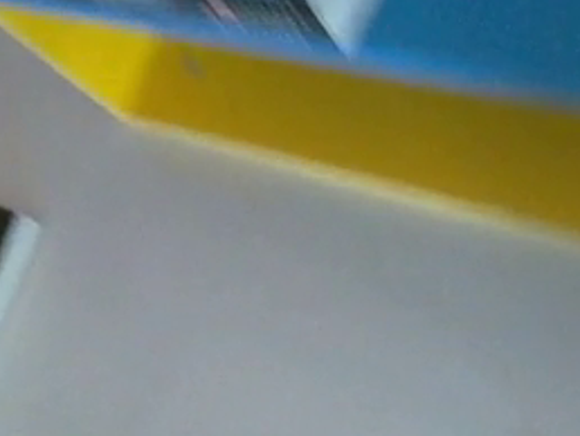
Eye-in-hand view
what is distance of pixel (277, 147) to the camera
450 millimeters

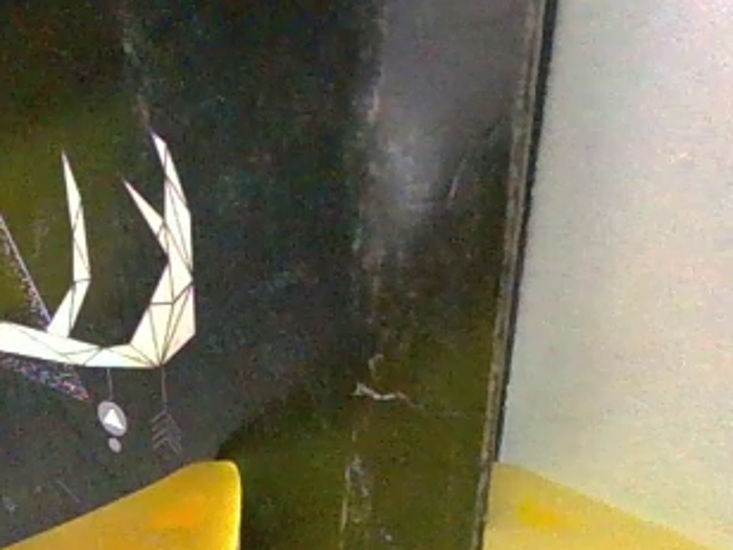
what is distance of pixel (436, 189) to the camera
73 millimeters

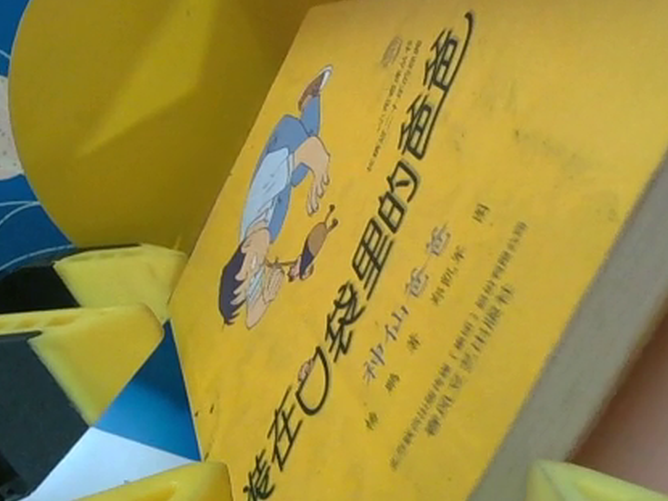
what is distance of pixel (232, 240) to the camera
242 millimeters

